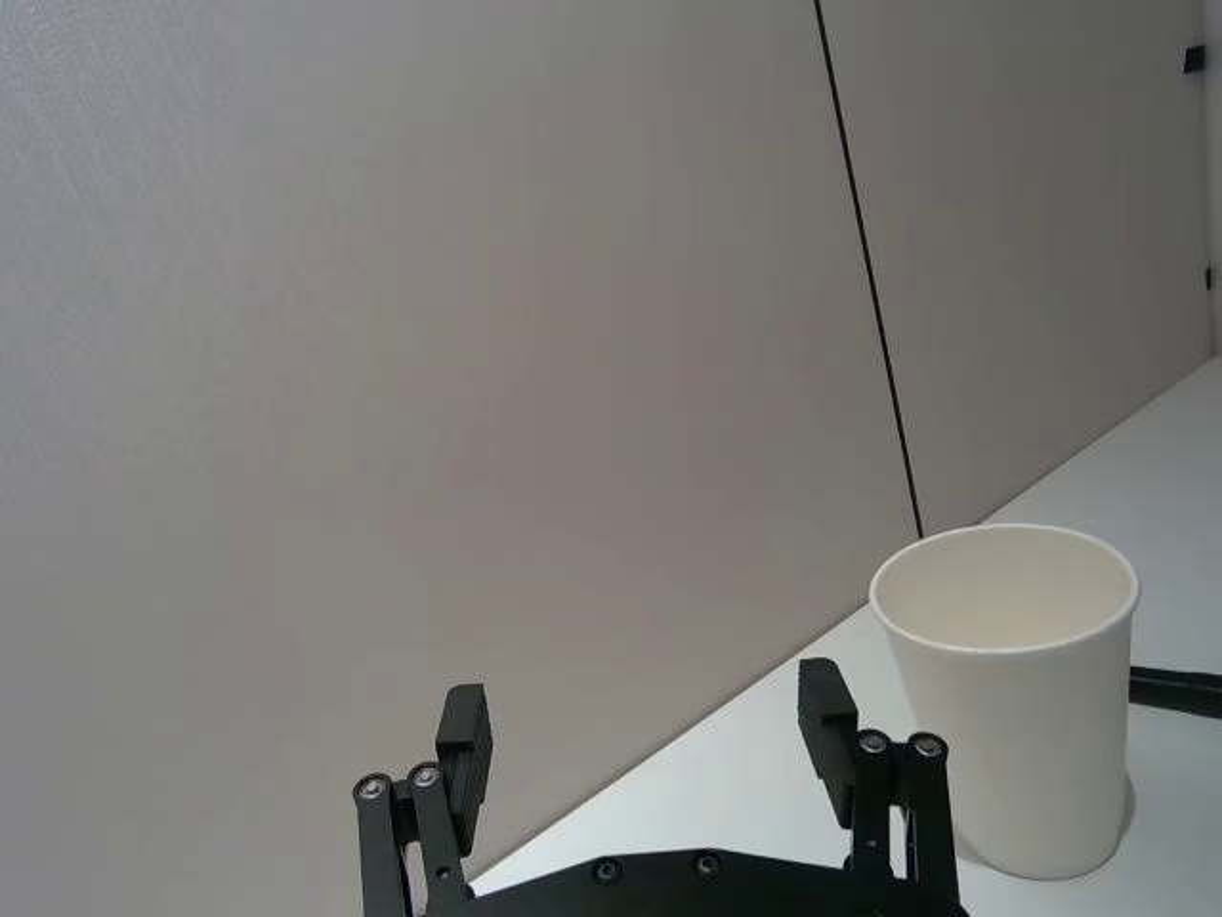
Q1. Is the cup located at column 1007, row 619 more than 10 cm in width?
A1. No.

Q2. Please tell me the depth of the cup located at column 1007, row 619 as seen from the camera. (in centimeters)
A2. Close to 30.3 cm.

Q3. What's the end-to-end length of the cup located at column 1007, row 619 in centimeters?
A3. Roughly 12.8 cm at its longest.

